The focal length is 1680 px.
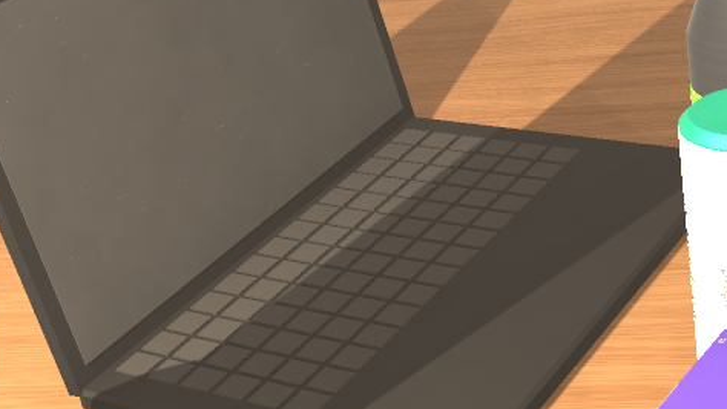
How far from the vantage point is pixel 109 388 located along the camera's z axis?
0.77m

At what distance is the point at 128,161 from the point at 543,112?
0.958ft

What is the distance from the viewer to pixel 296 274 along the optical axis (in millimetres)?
834

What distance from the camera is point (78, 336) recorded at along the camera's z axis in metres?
0.77

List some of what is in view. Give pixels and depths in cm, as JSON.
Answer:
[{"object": "laptop", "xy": [282, 192], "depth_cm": 88.8}]

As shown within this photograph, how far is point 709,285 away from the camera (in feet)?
2.17

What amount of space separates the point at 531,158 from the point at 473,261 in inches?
4.31

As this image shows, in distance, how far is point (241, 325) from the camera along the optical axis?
799 mm

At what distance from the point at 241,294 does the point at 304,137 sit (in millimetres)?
115

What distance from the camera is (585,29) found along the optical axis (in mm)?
1094

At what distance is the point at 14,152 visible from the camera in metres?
0.74

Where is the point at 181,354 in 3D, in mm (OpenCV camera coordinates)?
(-84, 70, 783)

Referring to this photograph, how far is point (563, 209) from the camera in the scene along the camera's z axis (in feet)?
2.80

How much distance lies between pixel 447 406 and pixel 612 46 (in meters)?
0.41

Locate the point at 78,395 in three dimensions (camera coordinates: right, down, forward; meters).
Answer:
(-0.130, 0.088, 0.772)
